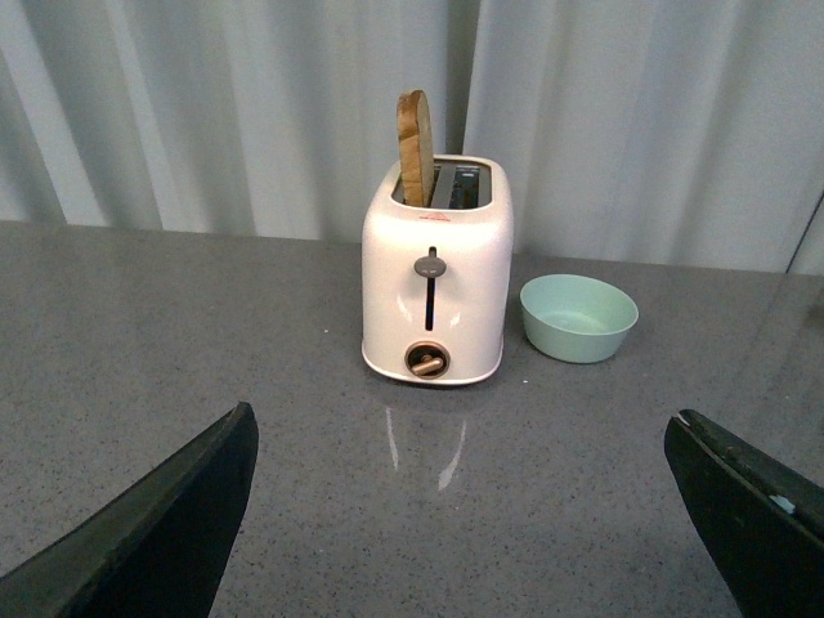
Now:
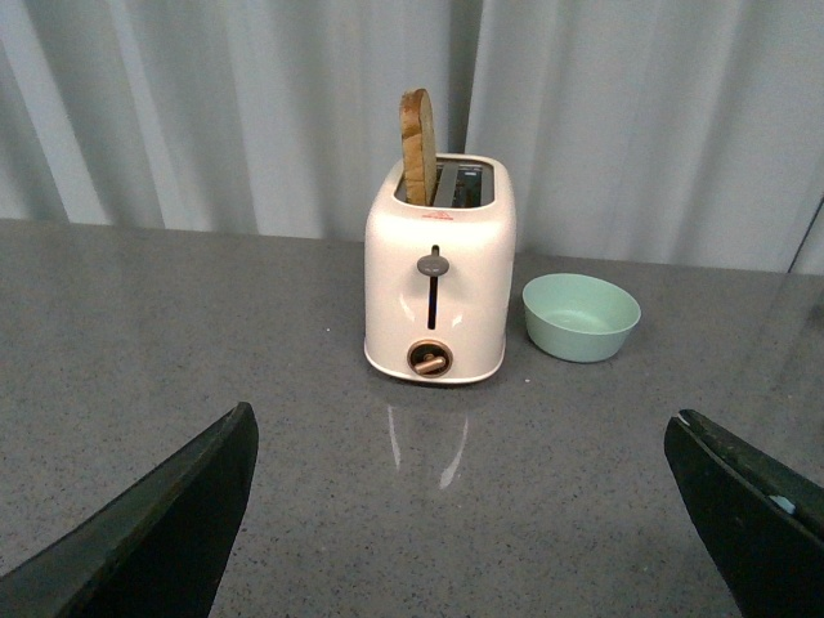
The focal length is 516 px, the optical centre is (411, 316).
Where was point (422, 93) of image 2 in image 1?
[419, 94]
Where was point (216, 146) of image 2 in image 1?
[214, 147]
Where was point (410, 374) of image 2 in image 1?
[407, 375]
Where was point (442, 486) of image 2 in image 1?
[439, 487]
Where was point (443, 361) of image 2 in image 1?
[441, 362]
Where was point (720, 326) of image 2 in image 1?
[718, 326]
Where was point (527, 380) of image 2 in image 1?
[525, 381]
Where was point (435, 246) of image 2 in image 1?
[432, 247]
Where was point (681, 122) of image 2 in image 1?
[679, 123]
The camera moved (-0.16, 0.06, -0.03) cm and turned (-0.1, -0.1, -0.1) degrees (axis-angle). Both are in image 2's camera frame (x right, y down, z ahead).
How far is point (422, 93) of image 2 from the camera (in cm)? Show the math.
Same point in image 1: (419, 94)
Lens distortion: small
Without the rotation = (419, 94) rotated by (0.1, 0.1, 0.1) degrees = (420, 93)
Parallax in x = 420 - 422 = -2 px, too small to triangulate
Depth ≈ 44.4 cm
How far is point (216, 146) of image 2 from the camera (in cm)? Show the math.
Same point in image 1: (214, 147)
Lens distortion: small
Without the rotation = (214, 147) rotated by (0.1, 0.1, 0.1) degrees = (215, 146)
Parallax in x = 215 - 216 = -1 px, too small to triangulate
Depth ≈ 71.5 cm
